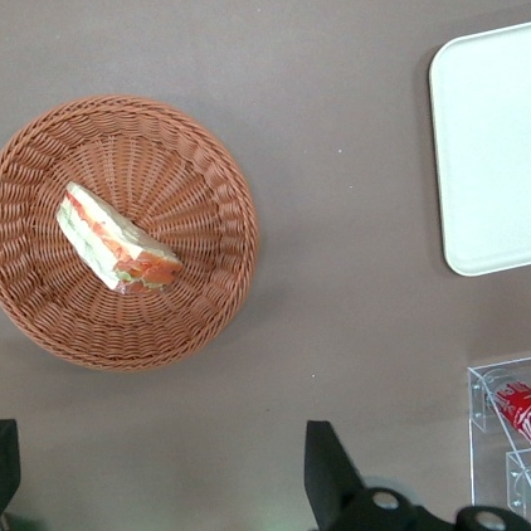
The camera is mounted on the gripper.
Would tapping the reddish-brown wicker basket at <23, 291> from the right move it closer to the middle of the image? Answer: No.
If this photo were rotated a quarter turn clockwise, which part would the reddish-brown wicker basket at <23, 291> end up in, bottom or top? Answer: Top.
